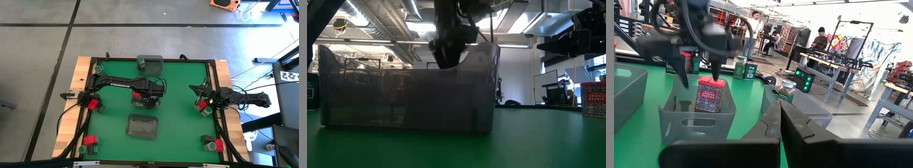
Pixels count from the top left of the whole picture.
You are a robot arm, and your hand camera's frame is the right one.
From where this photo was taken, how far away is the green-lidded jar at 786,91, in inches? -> 19.2
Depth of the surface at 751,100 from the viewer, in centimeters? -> 56.7
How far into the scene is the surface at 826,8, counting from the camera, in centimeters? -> 434.0
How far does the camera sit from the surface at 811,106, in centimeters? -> 49.0
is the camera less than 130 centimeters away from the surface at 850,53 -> No.
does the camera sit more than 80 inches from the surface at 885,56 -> Yes.
